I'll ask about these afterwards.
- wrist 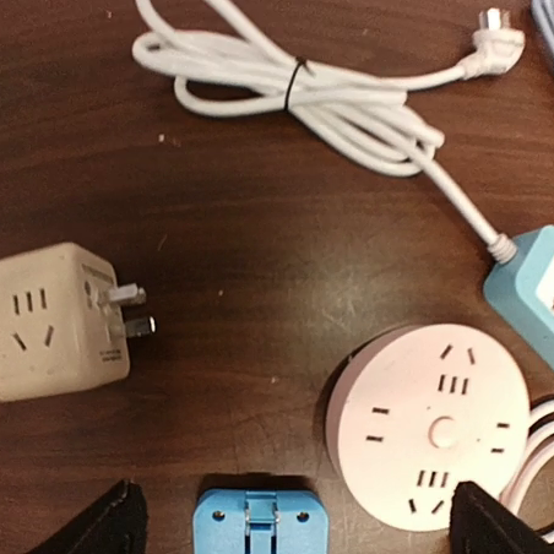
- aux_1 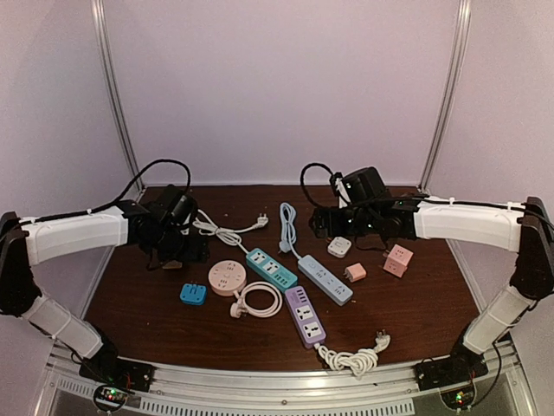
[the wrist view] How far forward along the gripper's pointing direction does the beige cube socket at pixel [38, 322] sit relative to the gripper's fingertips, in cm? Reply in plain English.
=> 5.4 cm ahead.
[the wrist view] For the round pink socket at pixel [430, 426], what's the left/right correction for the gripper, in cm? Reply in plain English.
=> 6.0 cm right, approximately.
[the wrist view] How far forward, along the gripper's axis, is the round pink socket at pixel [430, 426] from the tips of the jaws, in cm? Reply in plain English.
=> 7.1 cm.
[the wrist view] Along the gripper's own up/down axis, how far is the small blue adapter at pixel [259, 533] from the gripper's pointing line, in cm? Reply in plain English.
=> A correction of 8.8 cm down.
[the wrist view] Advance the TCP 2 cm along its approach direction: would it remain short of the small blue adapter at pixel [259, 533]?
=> yes
